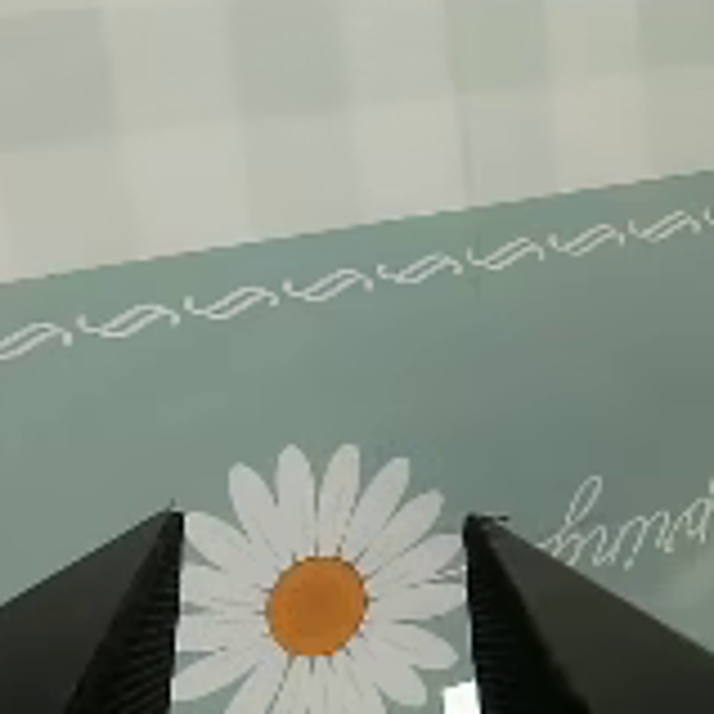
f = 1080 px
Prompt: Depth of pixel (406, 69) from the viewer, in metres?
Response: It's about 0.363 meters away.

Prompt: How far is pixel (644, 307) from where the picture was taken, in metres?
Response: 0.412 meters, roughly.

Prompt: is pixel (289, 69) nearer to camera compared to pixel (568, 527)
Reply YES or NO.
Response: YES

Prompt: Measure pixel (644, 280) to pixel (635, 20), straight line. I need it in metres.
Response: Somewhere around 0.094 meters.

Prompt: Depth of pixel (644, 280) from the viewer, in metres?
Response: Depth: 0.410 meters.

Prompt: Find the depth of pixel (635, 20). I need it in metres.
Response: Pixel (635, 20) sits about 0.393 meters away.

